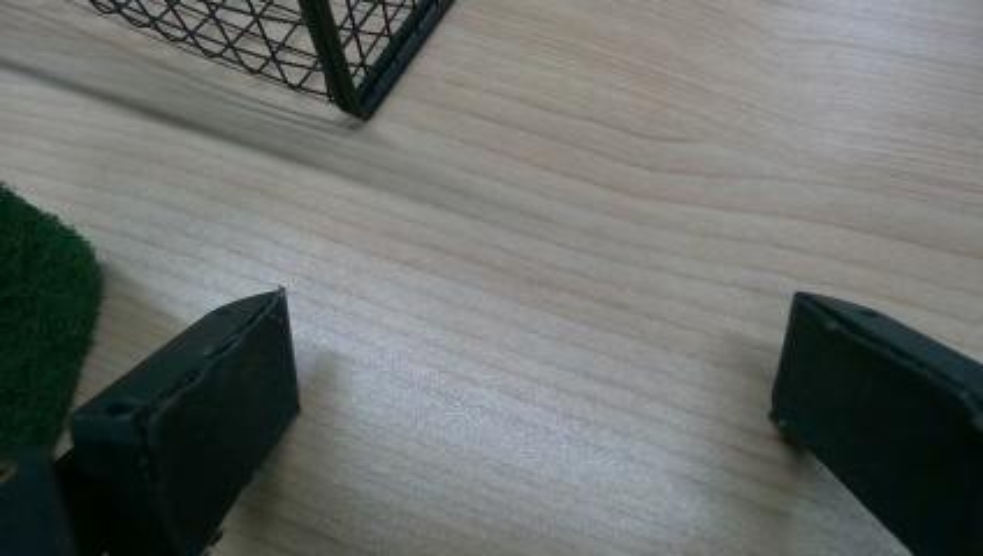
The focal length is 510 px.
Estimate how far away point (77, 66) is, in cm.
14.0
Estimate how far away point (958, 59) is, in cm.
13.9
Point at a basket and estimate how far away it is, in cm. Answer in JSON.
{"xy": [330, 47], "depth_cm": 10.6}
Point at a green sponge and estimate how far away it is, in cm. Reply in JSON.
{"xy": [49, 269], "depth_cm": 9.2}
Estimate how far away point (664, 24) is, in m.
0.146
